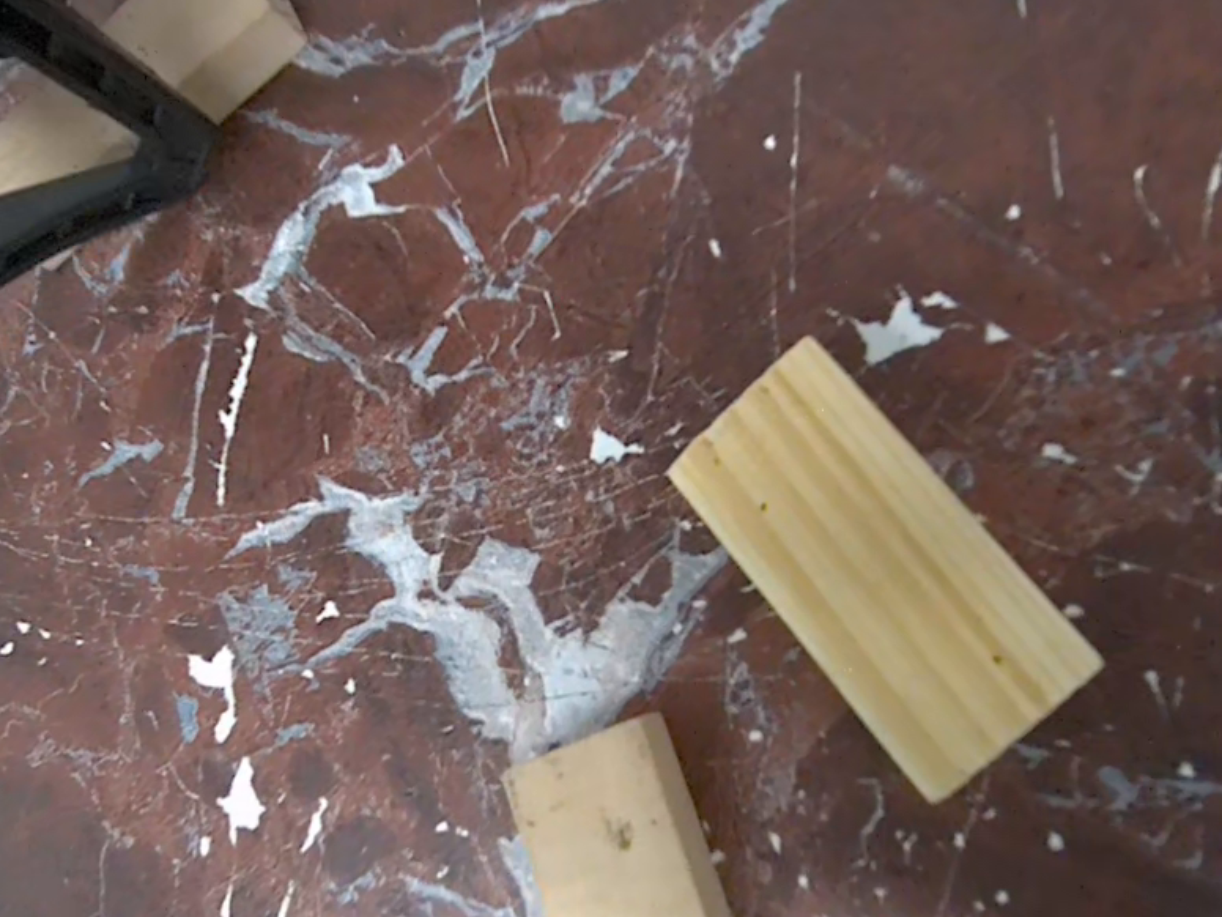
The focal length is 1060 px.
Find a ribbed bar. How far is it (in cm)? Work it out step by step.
Position in the image: (885, 563)
Endpoints: (737, 400), (1020, 737)
Apparent size = sqrt((1020 - 737)^2 + (737 - 400)^2) = 440 px
Physical size ≈ 6.0 cm
Depth = focal length * physical size / apparent size = 1060 * 6.0 / 440 = 14.5 cm
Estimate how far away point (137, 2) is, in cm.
21.6
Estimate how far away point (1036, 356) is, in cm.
16.2
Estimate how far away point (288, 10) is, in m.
0.22
